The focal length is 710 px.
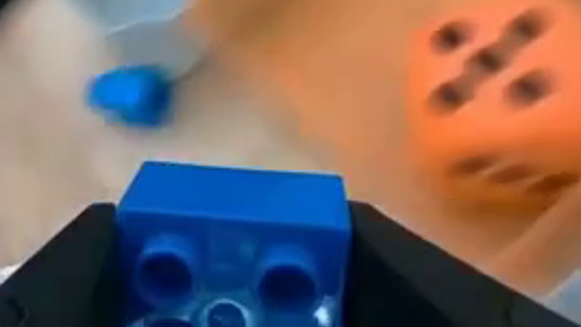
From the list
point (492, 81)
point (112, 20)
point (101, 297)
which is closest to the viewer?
point (101, 297)

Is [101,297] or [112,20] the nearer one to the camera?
[101,297]

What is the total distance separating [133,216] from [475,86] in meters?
0.27

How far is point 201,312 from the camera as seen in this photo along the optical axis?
0.10 meters

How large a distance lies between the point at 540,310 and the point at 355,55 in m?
0.41

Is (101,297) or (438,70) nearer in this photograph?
(101,297)

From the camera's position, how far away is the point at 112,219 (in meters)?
0.10

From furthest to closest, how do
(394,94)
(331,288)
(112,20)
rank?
1. (112,20)
2. (394,94)
3. (331,288)

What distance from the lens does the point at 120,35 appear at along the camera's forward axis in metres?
0.46

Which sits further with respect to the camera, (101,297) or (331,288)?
(331,288)

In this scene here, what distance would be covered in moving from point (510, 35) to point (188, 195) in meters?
0.28

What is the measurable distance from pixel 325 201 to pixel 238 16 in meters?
0.40

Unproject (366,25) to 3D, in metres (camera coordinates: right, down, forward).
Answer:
(0.048, -0.092, 0.481)

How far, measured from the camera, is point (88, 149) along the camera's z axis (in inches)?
20.21

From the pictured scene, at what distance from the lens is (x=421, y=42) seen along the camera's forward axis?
1.194 feet

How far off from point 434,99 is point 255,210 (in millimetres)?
267

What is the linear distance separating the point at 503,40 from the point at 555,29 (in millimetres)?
22

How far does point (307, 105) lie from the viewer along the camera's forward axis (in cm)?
46.9

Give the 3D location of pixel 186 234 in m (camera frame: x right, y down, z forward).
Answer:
(-0.014, 0.009, 0.093)

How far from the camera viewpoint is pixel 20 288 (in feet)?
0.24

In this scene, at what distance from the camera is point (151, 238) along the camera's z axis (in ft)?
0.30

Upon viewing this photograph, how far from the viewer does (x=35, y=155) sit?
1.735 feet

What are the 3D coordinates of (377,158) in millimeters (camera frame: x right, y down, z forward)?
(49, -4, 437)
